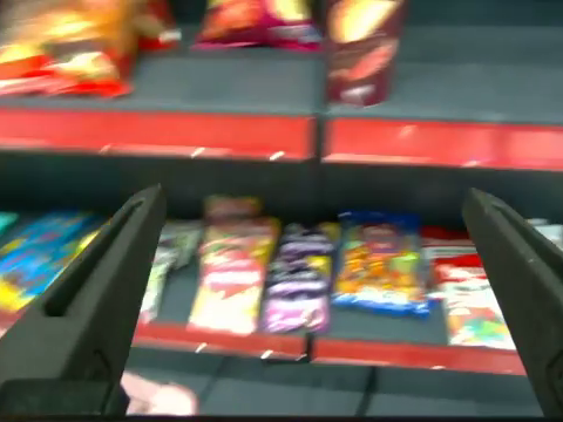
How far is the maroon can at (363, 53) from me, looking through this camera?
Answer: 34.5 cm
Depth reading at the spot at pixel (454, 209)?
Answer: 79.7 cm
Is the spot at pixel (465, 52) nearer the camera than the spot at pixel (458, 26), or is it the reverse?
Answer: the spot at pixel (465, 52)
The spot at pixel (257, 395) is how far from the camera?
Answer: 93.7 cm
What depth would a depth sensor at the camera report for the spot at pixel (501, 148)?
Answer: 35.4 cm
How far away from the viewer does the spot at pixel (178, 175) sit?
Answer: 82.0 cm
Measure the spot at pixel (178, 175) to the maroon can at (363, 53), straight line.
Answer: 56.0 cm
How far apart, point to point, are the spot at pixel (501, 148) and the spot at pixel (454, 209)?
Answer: 47.4 cm
